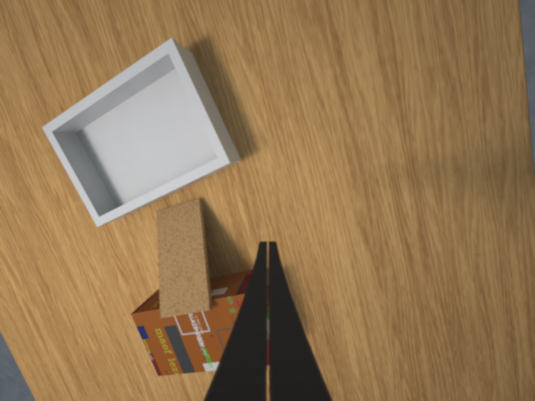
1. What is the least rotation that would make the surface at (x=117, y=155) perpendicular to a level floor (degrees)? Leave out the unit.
90
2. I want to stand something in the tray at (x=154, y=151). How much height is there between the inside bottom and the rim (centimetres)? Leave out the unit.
2
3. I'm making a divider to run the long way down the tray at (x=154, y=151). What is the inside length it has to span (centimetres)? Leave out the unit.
13
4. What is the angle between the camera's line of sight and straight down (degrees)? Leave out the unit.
17
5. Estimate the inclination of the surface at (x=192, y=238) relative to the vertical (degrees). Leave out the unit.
62
